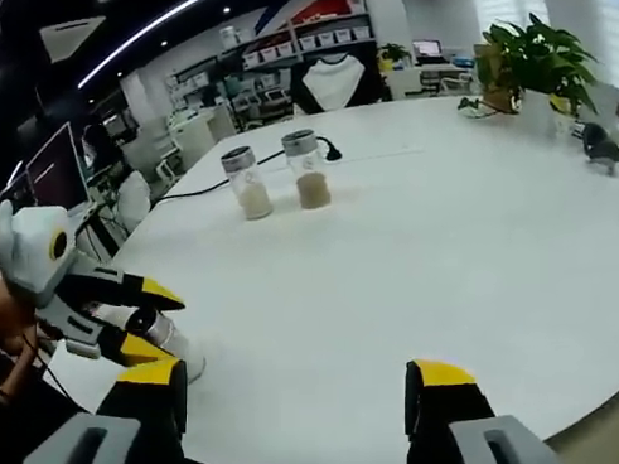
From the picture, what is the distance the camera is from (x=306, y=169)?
1.350 ft

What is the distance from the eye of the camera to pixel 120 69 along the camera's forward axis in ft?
12.651

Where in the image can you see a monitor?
(53, 172)

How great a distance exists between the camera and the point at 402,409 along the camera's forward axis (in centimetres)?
16.8

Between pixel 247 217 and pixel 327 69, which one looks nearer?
pixel 247 217

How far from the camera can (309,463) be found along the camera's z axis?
0.148m

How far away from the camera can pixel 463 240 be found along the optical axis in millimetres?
300

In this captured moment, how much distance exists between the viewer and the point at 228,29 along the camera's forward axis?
12.319ft

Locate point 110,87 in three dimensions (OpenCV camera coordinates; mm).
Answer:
(-4349, -3328, 4013)

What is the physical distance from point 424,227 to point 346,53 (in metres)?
1.090

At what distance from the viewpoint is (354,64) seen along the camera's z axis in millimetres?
1026

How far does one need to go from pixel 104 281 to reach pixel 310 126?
870mm

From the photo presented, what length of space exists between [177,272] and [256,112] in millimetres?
4673

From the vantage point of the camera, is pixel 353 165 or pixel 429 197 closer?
pixel 429 197

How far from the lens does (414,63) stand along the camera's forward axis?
96.71 inches

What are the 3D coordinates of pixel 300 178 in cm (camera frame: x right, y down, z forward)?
(-1.4, -8.7, 42.5)

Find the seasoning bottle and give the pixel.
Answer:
(164, 337)

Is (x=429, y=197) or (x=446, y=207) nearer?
(x=446, y=207)

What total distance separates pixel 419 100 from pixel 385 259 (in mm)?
963
